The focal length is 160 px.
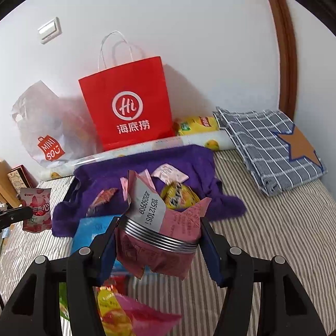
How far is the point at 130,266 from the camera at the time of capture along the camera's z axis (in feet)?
0.299

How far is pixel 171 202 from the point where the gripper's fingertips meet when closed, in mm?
140

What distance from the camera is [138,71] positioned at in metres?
0.338

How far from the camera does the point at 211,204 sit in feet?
0.816

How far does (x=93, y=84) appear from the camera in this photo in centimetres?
34.9

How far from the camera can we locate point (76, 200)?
1.096ft

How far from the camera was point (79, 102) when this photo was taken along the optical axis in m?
0.465

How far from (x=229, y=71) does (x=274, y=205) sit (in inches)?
17.27

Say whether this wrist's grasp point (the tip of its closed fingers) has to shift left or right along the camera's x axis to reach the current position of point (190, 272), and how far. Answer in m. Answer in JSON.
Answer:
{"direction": "right", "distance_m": 0.039}

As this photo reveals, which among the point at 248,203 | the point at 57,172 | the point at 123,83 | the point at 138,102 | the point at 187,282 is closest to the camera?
the point at 187,282

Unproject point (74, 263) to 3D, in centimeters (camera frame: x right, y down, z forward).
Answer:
(-4.3, 4.3, 5.4)

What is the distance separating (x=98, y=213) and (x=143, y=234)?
0.206m

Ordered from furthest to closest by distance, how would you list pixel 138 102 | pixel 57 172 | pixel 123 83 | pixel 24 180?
pixel 24 180 > pixel 57 172 > pixel 138 102 > pixel 123 83

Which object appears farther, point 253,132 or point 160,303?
point 253,132

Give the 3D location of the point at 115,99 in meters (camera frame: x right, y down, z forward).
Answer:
(-0.138, -0.187, 0.384)

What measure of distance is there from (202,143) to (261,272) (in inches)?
14.98

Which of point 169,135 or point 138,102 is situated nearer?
point 138,102

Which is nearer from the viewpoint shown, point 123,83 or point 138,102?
point 123,83

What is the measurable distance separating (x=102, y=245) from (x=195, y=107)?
20.92 inches

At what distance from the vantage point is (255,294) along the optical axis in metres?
0.142

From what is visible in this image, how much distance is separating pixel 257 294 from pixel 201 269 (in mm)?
97

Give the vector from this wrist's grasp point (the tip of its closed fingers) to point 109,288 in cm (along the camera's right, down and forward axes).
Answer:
(-7.3, 11.8, 3.5)

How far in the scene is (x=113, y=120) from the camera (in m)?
0.423

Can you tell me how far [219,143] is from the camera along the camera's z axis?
41.7 centimetres

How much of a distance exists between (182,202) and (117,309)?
192mm

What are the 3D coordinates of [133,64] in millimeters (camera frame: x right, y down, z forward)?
(-80, -257, 325)

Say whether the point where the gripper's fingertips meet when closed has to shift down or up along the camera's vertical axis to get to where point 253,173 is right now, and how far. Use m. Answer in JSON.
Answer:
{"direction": "up", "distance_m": 0.035}
